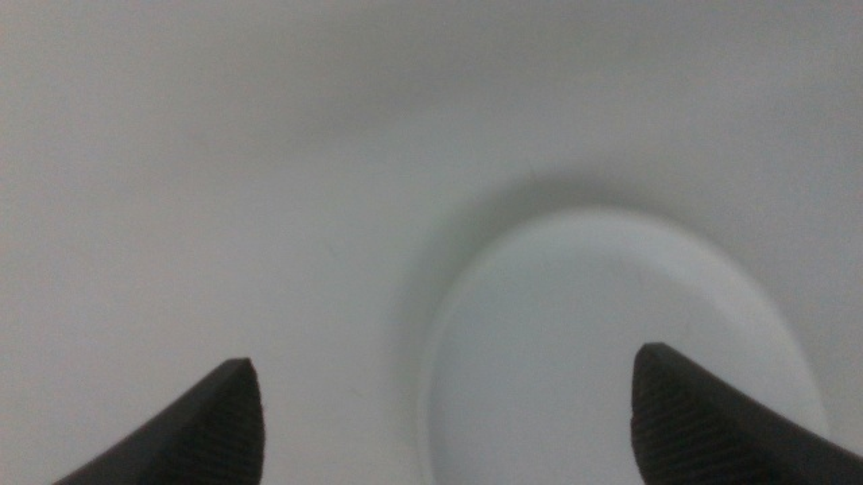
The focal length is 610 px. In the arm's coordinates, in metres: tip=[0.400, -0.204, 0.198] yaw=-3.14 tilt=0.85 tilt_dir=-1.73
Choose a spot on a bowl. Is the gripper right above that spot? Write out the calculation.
Bowl: pixel (608, 364)
Spot straight below the gripper: (383, 478)
Gap right in the image ≈ 0.109 m
Gap up in the image ≈ 0.050 m
Image right, in the arm's axes = (cos(yaw), sin(yaw)) = (cos(-3.14), sin(-3.14)) = (-1.000, -0.002)
Image up, in the arm's axes = (-sin(yaw), cos(yaw)) = (0.002, -1.000)
Move = gap right · image right + gap up · image up = 0.109 · (-1.000, -0.002) + 0.050 · (0.002, -1.000) = (-0.109, -0.050) m
Target = tip + move = (0.400, -0.204) + (-0.109, -0.050) = (0.291, -0.254) m
Distance to move = √((-0.109)² + (-0.050)²) = 0.120 m
Lined up (within 0.02 m)? 0.120 ≥ 0.02, so no
